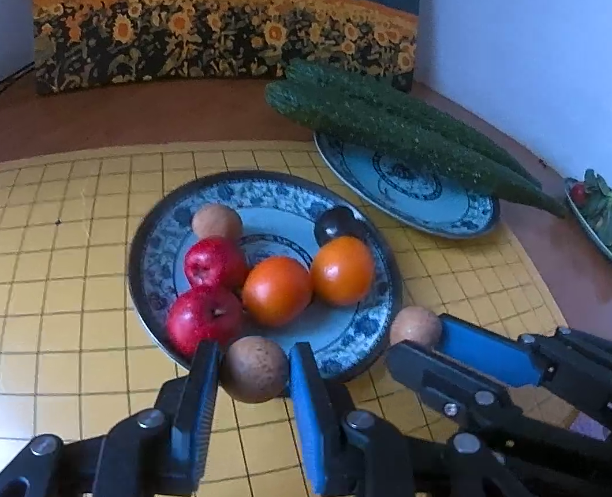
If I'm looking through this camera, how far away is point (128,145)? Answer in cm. 25.0 centimetres
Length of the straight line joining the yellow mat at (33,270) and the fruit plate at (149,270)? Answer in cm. 7.4 centimetres
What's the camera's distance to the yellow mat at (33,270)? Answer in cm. 15.6 centimetres
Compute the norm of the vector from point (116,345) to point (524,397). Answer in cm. 24.5 centimetres
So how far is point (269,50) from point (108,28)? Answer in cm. 18.6 centimetres
